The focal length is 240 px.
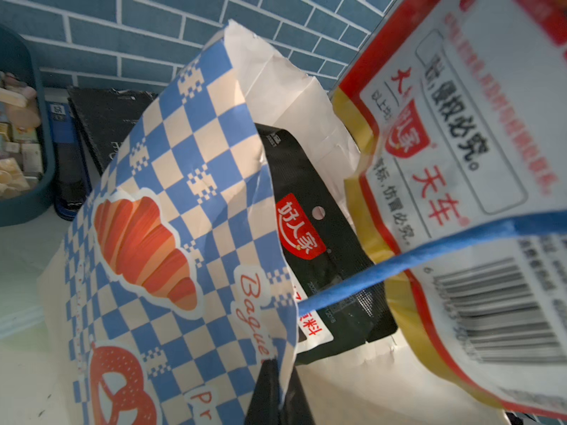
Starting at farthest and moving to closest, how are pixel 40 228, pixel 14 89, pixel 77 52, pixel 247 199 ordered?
pixel 77 52, pixel 14 89, pixel 40 228, pixel 247 199

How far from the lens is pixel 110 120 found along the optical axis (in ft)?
1.18

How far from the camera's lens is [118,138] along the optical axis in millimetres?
352

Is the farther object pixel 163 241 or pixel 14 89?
pixel 14 89

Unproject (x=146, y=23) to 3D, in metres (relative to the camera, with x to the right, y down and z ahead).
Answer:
(-0.210, -0.269, 0.376)

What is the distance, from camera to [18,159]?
280 mm

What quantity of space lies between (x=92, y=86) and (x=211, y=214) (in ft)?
1.52

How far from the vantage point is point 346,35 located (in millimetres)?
591

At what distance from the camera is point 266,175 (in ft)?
0.30

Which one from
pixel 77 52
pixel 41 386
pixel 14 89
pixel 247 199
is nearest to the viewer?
pixel 247 199

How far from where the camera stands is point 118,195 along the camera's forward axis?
129 mm

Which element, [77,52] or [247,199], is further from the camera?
[77,52]

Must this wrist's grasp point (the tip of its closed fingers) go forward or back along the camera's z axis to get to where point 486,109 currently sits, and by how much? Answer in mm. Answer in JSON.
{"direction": "back", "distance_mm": 35}

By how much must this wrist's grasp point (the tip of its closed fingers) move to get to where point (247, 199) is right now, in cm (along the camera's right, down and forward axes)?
(-1.3, -6.1, 0.6)

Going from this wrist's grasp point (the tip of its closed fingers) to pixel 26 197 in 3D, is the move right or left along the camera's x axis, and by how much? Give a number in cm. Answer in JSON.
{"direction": "left", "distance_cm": 25.2}

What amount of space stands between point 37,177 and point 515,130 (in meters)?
0.41

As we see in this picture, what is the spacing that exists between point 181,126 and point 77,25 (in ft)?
1.28

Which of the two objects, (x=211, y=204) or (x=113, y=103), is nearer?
(x=211, y=204)

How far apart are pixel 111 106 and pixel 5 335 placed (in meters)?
0.30

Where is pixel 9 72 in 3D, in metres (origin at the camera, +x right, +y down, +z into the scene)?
(-0.364, -0.175, 0.320)

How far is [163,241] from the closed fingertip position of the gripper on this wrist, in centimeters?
7.9

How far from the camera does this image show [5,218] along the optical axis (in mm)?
239

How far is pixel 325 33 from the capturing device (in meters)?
0.56

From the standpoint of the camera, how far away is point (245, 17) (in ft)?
1.46

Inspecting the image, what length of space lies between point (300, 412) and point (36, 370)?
316 mm

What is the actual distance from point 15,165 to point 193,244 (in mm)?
276

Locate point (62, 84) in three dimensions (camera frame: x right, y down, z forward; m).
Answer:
(-0.352, -0.191, 0.383)
